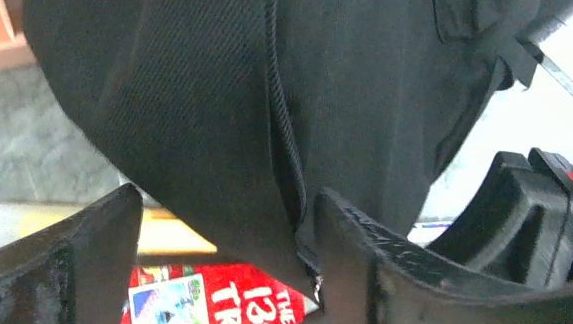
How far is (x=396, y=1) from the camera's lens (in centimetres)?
21.6

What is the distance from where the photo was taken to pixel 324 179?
7.33 inches

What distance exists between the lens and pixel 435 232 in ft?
1.054

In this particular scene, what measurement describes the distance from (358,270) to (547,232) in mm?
71

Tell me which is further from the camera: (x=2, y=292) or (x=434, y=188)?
(x=434, y=188)

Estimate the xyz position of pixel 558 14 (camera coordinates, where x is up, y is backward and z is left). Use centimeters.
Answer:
(4.4, -13.4, -8.0)

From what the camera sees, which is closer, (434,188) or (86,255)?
(86,255)

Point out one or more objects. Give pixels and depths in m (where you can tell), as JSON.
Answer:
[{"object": "red book", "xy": [221, 322], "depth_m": 0.221}, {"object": "student bag", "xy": [241, 53]}]

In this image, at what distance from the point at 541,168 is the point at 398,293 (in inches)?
4.33

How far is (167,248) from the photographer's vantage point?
219 millimetres

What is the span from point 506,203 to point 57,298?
0.132 meters

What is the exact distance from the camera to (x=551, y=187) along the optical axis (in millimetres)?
138

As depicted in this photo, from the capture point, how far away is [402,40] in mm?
225

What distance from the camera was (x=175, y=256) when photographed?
21.9 centimetres

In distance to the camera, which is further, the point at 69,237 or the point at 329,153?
the point at 329,153

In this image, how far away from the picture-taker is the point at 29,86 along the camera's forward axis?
201mm

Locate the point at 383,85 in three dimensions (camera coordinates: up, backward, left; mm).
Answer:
(38, -215, -47)

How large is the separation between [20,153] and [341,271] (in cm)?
17.1
